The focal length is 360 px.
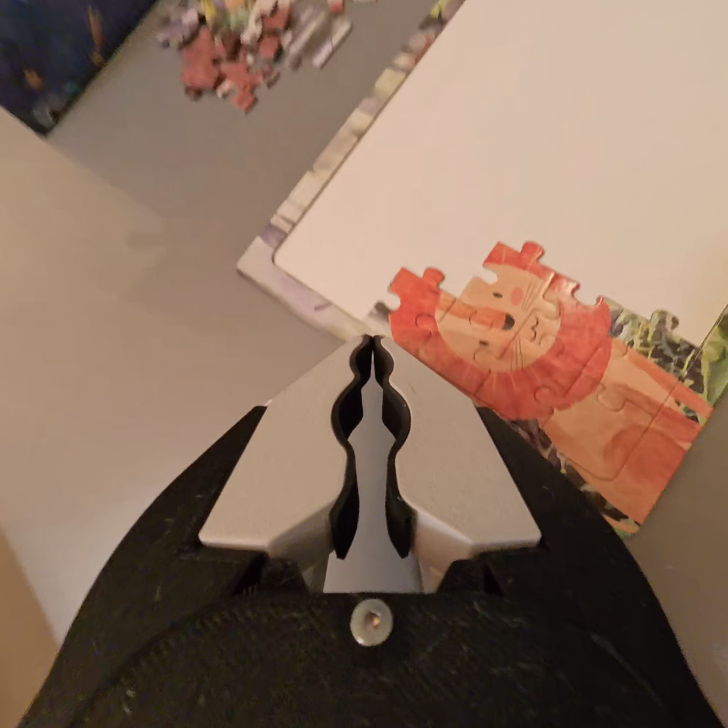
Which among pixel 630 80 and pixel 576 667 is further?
pixel 630 80

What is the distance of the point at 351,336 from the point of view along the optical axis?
0.174 m

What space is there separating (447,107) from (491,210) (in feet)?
0.212

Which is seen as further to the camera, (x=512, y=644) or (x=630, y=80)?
(x=630, y=80)

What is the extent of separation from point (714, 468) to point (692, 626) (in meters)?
0.058

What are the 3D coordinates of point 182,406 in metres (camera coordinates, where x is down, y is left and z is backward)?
(0.022, 0.091, -0.183)

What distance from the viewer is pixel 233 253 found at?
0.648ft

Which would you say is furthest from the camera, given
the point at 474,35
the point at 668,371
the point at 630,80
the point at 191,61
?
the point at 191,61

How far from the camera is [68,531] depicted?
0.179 metres

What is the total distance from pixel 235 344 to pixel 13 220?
7.02 inches

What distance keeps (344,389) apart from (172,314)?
0.138m

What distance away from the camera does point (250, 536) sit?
65 millimetres

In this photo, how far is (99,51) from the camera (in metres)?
0.245

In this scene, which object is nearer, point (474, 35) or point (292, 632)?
point (292, 632)

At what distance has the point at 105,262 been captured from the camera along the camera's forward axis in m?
0.213

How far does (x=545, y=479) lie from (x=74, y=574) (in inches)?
8.58

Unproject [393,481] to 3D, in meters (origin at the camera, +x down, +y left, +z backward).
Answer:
(0.026, -0.007, -0.076)

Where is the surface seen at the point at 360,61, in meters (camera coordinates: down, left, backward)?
(-0.170, 0.001, -0.210)

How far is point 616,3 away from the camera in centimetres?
18.4

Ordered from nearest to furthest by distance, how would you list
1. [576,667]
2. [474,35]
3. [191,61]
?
[576,667], [474,35], [191,61]

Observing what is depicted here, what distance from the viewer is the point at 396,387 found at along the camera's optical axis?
0.340 ft

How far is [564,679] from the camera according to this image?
4.2cm

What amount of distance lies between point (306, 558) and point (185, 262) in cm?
18.5
